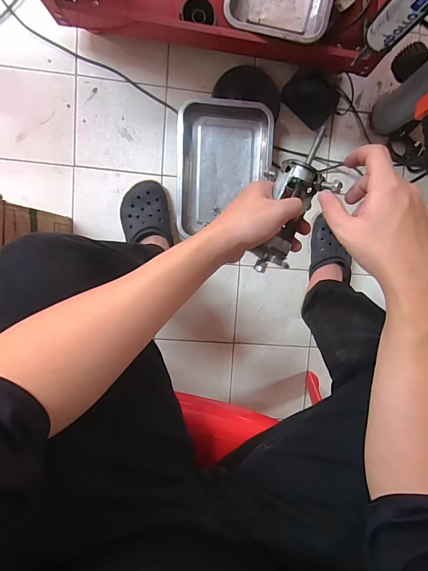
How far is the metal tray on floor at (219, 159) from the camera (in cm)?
77.1
